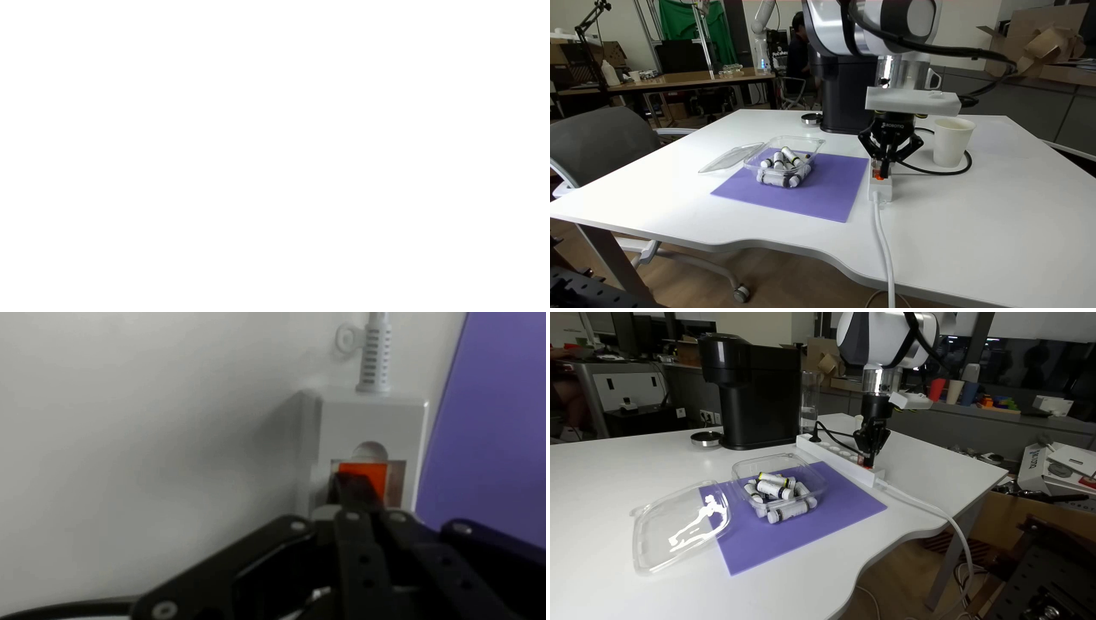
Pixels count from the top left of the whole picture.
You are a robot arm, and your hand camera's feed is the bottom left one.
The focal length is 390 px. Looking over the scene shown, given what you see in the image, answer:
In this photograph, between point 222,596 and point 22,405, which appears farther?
point 22,405

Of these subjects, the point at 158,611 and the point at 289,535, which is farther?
the point at 289,535

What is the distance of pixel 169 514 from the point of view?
8.19 inches

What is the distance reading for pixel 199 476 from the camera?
20.4 cm

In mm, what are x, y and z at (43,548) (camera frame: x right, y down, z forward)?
(-118, 43, 209)

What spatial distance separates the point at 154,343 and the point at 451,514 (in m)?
0.179

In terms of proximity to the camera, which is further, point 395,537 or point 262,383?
point 262,383

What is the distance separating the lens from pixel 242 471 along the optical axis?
20.4 cm

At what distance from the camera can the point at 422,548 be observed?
104 millimetres

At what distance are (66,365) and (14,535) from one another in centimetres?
9.2

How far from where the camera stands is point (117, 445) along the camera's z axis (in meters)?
0.196

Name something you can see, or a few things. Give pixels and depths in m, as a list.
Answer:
- main switch (379, 476): 0.170 m

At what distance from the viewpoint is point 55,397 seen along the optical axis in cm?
18.8

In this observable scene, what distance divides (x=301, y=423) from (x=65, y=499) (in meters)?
0.125

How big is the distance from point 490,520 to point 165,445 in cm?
18.3

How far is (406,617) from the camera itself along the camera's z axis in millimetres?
87

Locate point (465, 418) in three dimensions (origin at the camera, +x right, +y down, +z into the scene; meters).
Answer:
(0.101, -0.025, 0.204)

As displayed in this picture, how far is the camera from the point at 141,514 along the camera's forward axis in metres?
0.207
